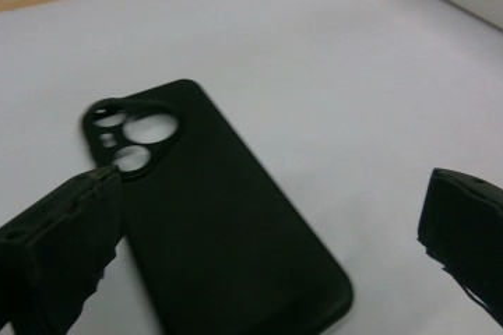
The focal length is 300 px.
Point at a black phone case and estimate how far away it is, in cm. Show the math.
Location: (243, 275)
Endpoints: (132, 249), (278, 188)
Span in the image = sqrt((278 - 132)^2 + (249 - 188)^2) = 158 px
Actual span: about 7.4 cm
Depth = focal length * actual span / span in the image = 300 * 7.4 / 158 = 14.1 cm
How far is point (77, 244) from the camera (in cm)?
6.9
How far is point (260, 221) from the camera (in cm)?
14.3
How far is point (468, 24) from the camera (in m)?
0.281
